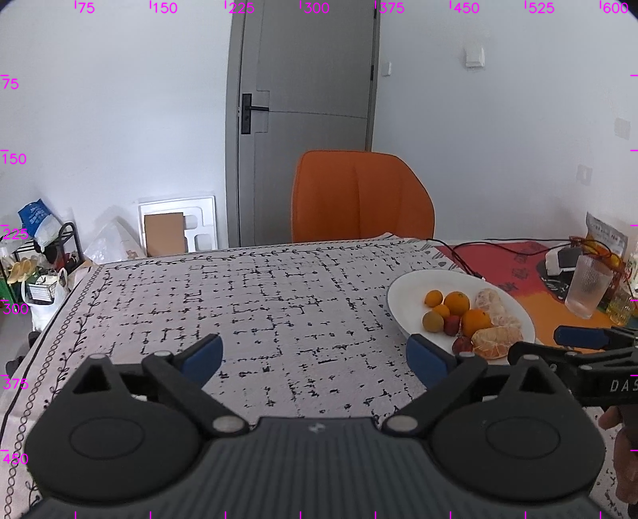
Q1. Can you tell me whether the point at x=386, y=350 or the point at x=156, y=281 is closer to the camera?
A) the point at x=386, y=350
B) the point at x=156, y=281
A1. A

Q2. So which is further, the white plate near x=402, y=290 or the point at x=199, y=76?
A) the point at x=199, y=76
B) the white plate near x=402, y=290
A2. A

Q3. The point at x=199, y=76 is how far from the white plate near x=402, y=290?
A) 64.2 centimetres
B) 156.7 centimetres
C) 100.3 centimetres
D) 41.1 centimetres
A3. B

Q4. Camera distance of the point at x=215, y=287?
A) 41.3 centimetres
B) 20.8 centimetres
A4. A

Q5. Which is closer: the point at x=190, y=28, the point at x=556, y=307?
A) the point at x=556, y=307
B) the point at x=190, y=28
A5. A

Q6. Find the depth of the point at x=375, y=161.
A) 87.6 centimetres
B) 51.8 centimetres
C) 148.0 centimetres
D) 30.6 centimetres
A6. A

